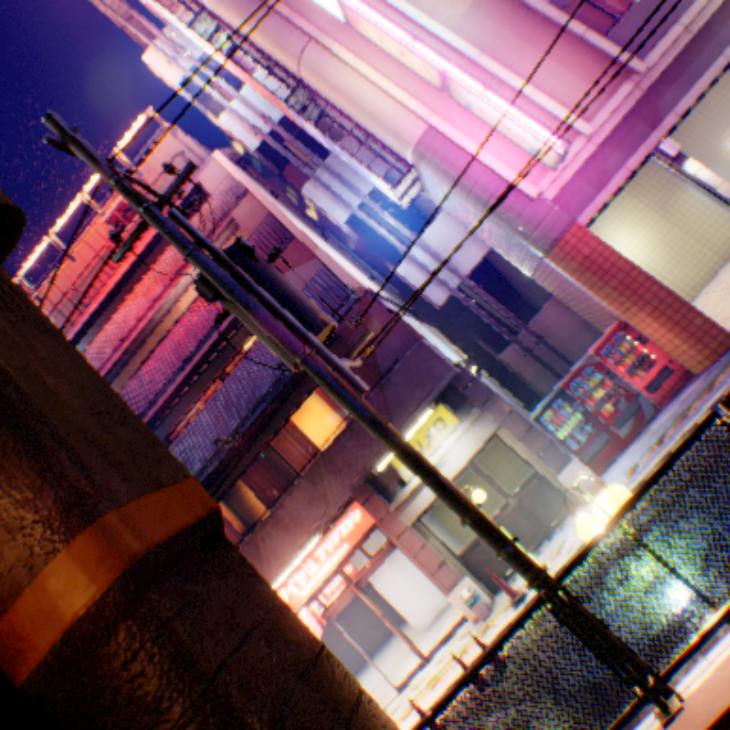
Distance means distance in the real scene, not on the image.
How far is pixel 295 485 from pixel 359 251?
59.3 ft

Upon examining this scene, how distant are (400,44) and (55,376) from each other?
1317cm

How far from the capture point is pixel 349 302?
51.3ft

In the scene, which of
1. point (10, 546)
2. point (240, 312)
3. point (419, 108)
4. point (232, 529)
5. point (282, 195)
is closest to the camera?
point (10, 546)

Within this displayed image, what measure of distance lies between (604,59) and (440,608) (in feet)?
53.2

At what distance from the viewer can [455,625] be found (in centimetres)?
1697

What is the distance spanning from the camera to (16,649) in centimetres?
353

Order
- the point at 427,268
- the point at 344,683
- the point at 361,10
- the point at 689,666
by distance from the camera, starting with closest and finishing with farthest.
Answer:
1. the point at 344,683
2. the point at 689,666
3. the point at 361,10
4. the point at 427,268

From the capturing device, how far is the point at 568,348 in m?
20.2

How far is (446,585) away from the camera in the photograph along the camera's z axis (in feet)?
53.3

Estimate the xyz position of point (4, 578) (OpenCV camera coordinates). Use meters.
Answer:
(-2.08, 1.20, 3.54)

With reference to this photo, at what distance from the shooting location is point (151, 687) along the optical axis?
347cm

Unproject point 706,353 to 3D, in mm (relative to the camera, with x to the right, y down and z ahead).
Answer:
(7933, -396, 14960)

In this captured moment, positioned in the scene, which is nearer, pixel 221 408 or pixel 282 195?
pixel 221 408

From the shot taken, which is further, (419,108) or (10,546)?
(419,108)

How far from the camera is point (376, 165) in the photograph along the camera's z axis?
21.2m

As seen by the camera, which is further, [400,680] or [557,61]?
[400,680]

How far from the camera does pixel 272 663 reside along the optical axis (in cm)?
400

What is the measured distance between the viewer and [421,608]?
65.2ft

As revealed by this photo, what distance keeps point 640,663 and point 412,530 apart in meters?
10.6

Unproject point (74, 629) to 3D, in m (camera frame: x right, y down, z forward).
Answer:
(-1.63, 1.44, 3.49)

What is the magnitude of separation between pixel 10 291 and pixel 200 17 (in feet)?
58.7

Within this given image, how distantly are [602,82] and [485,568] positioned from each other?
12.2 meters
